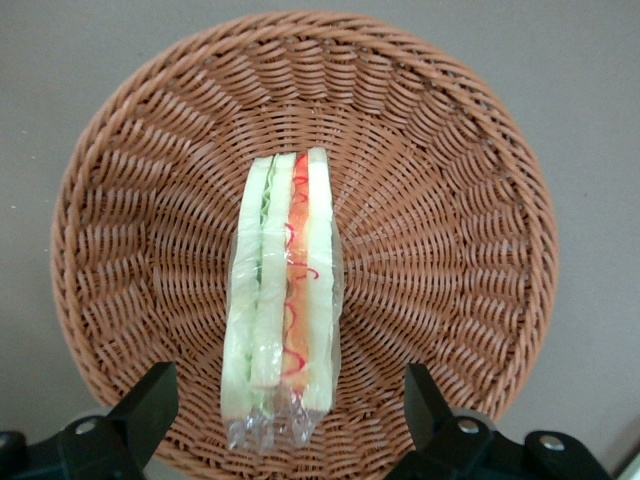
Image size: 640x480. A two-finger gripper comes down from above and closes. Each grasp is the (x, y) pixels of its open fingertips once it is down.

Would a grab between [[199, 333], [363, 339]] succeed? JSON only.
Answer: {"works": true}

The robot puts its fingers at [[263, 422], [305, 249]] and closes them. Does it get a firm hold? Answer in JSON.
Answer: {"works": false, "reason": "slips"}

